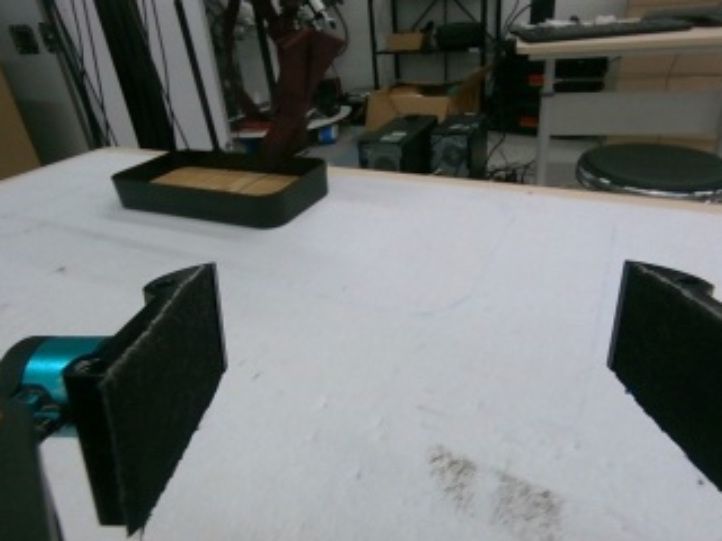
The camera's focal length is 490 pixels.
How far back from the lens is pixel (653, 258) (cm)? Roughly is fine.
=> about 31 centimeters
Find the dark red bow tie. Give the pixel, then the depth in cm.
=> This image doesn't seem to have a dark red bow tie in it.
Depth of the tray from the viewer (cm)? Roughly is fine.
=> about 41 centimeters
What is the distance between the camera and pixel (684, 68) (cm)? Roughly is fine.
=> about 195 centimeters
